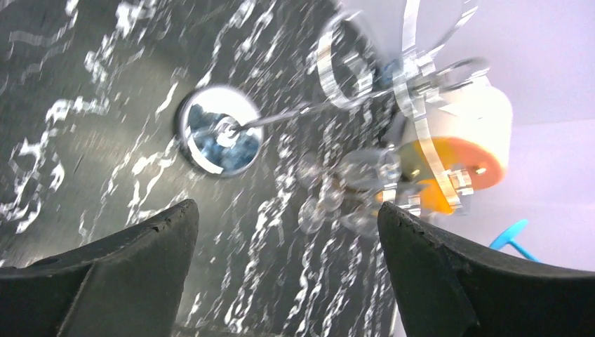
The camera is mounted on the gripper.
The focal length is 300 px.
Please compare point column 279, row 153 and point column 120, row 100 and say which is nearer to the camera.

Point column 120, row 100

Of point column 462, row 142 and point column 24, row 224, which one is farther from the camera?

Point column 462, row 142

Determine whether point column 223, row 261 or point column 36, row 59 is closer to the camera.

Point column 36, row 59

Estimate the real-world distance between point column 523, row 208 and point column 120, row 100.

93.0 cm

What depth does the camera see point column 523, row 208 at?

77.8 cm

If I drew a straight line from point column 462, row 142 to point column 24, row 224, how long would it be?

73.2 cm

